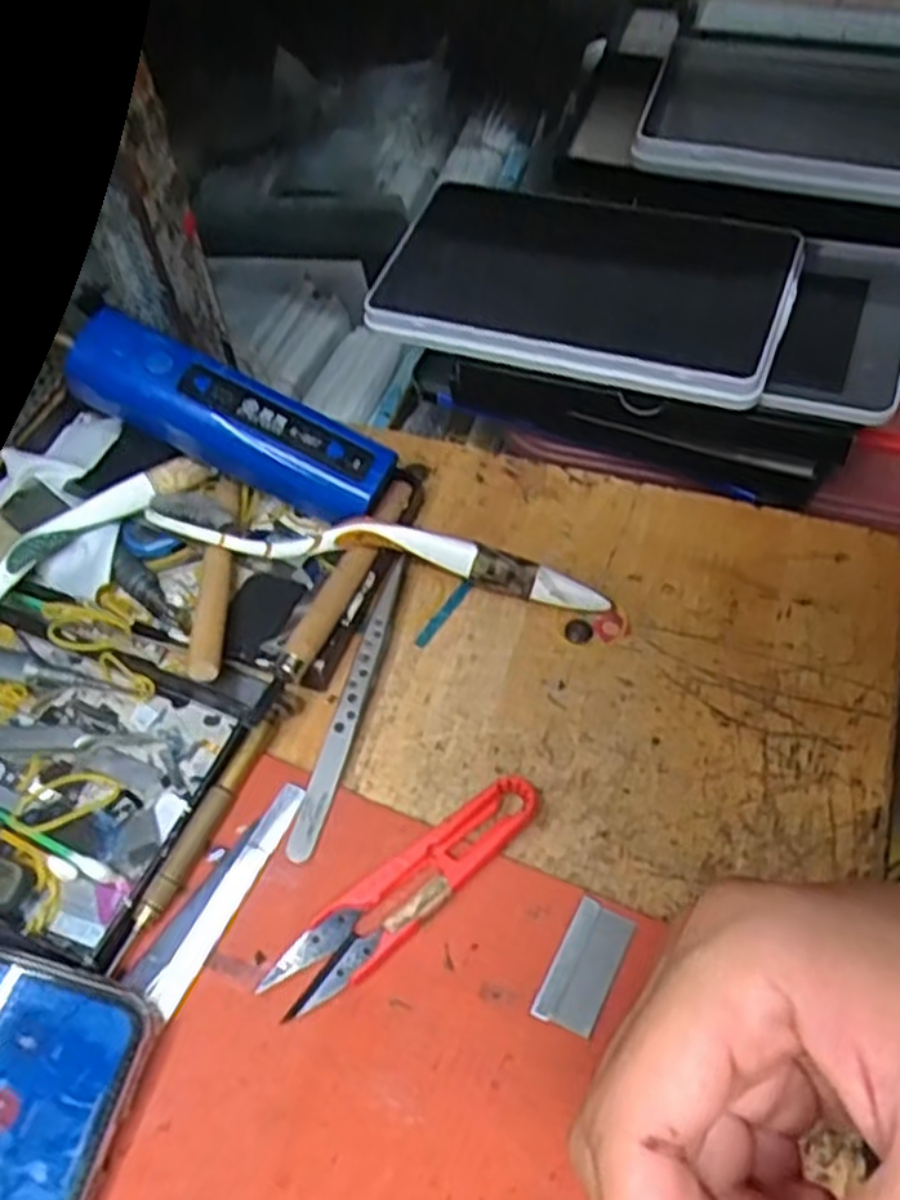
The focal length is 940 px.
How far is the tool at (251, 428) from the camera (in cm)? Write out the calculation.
Opposite edges: (70, 342), (378, 498)
True size across the view ≈ 13.4 cm
Size in the image = √((378 - 70)² + (498 - 342)²) = 345 px
Distance from the camera = focal length · true size / size in the image = 940 · 13.4 / 345 = 36.5 cm
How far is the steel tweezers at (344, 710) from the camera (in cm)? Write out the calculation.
Opposite edges: (404, 556), (295, 863)
True size across the view ≈ 11.6 cm
Size in the image = √((404 - 295)² + (863 - 556)²) = 326 px
Distance from the camera = focal length · true size / size in the image = 940 · 11.6 / 326 = 33.4 cm
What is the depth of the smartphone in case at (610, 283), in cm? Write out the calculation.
Opposite edges: (387, 261), (786, 328)
True size across the view ≈ 18.2 cm
Size in the image = √((786 - 387)² + (328 - 261)²) = 405 px
Distance from the camera = focal length · true size / size in the image = 940 · 18.2 / 405 = 42.2 cm
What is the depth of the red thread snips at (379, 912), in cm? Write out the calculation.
Opposite edges: (283, 1017), (539, 793)
True size across the view ≈ 10.6 cm
Size in the image = √((539 - 283)² + (1017 - 793)²) = 340 px
Distance from the camera = focal length · true size / size in the image = 940 · 10.6 / 340 = 29.3 cm
